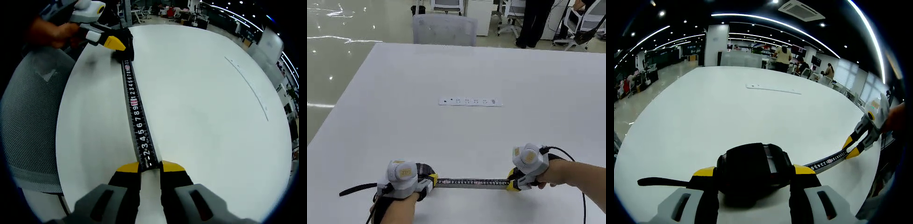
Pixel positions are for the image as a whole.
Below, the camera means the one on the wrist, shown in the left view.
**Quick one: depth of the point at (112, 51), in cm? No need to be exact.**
26 cm.

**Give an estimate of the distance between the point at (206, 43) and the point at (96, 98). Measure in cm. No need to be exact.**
50 cm.

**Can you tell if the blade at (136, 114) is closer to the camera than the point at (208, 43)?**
Yes.

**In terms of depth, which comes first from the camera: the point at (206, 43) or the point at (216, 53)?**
The point at (216, 53).

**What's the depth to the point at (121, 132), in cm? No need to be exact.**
15 cm.

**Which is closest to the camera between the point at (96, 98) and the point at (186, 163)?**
The point at (186, 163).

